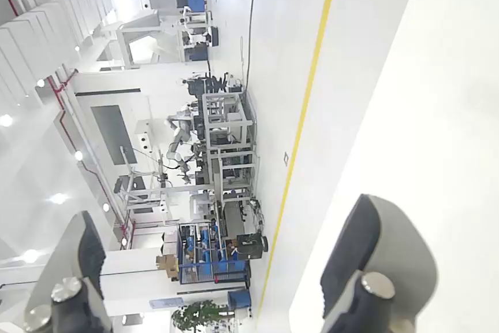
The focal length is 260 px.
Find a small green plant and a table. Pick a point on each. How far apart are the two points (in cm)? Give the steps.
Small green plant: at (197, 313), depth ≈ 561.1 cm
Table: at (460, 139), depth ≈ 21.7 cm
Gap in the image plane ≈ 270.9 cm
Depth gap = 561.1 - 21.7 = 539.4 cm
Total distance = √(gap in the image plane² + depth gap²) = √(270.9² + 539.4²) = 603.6 cm
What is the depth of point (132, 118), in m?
6.566
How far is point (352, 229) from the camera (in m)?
0.094
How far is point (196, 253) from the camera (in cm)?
541.9
